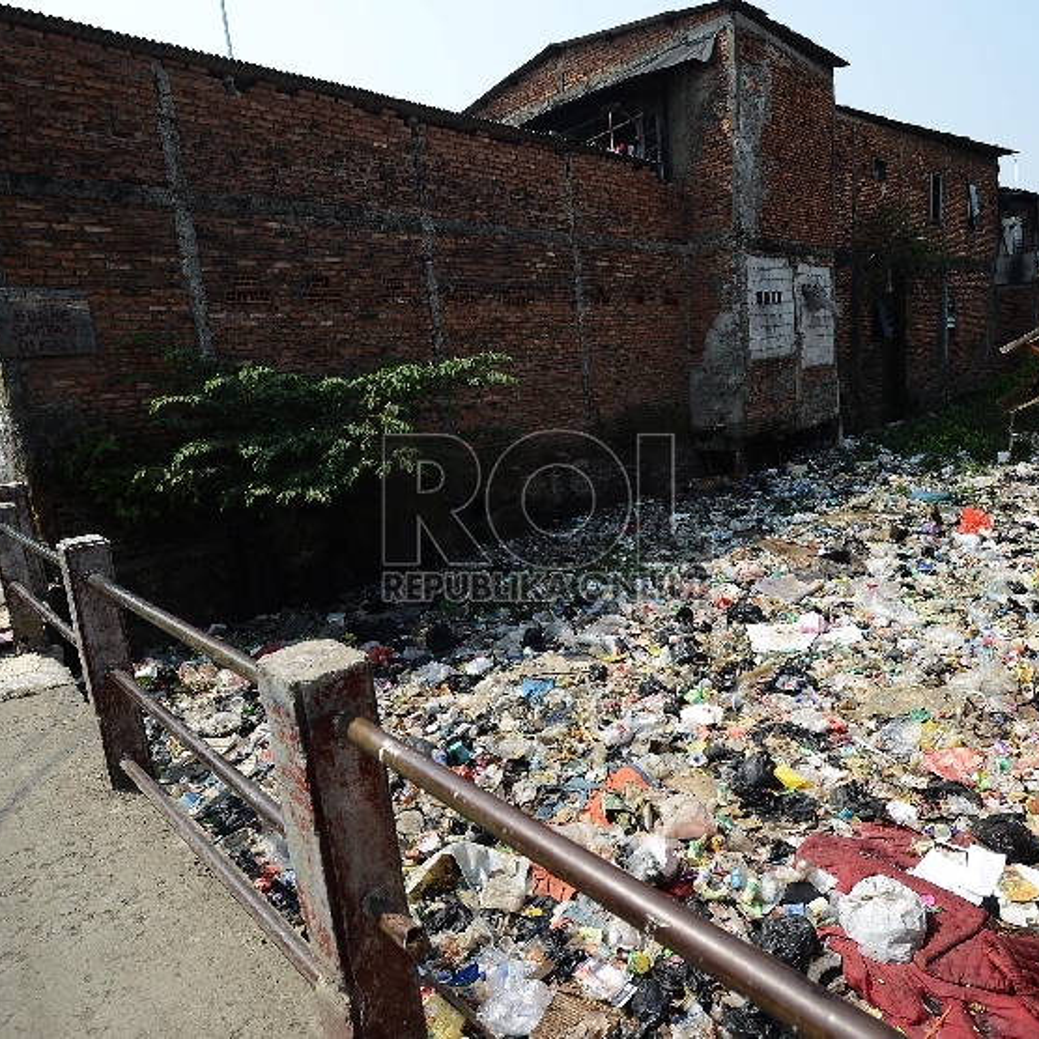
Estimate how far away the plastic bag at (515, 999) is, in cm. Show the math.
Edge pixels: (529, 963), (485, 1023)
Actual size ≈ 27.0 cm
Apparent size = √((529 - 485)² + (1023 - 963)²) = 74 px
Focal length ≈ 720 px
Distance from the camera = focal length × actual size / apparent size = 720 × 27.0 / 74 = 262.7 cm
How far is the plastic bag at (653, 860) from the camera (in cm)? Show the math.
Edge pixels: (626, 862), (679, 862)
Actual size ≈ 23.9 cm
Apparent size = 679 - 626 = 53 px
Distance from the camera = focal length × actual size / apparent size = 720 × 23.9 / 53 = 324.7 cm
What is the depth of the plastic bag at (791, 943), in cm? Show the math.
Edge pixels: (763, 920), (818, 955)
Actual size ≈ 24.3 cm
Apparent size = √((818 - 763)² + (955 - 920)²) = 65 px
Distance from the camera = focal length × actual size / apparent size = 720 × 24.3 / 65 = 269.2 cm
